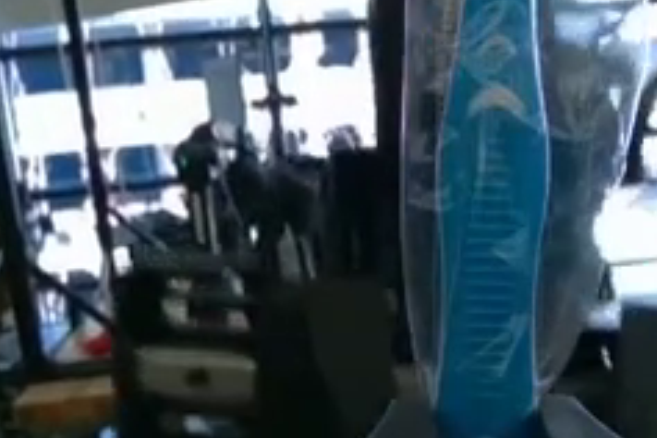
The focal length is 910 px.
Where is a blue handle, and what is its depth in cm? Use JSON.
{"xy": [492, 131], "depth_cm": 10.2}
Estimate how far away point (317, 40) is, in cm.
401.1
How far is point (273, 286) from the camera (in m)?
0.20
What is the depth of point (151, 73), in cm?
390.0
